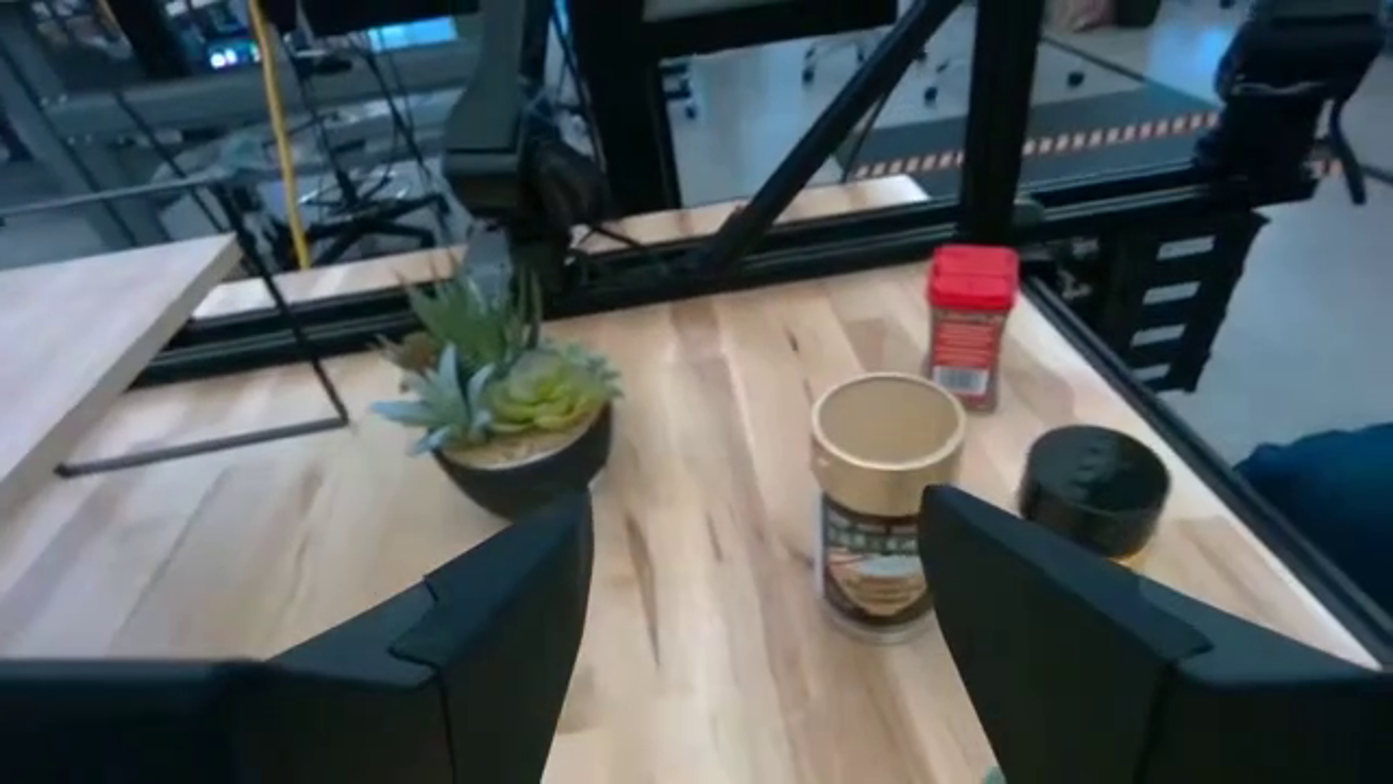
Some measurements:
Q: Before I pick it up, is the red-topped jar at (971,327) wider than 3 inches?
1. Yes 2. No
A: 2
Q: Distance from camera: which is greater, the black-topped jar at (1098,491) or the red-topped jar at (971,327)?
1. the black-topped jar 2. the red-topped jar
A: 2
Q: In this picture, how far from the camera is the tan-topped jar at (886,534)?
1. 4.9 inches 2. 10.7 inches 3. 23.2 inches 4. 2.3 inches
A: 2
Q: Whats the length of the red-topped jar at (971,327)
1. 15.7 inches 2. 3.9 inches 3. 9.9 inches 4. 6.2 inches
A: 2
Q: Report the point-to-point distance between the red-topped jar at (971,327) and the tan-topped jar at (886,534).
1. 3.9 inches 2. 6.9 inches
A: 2
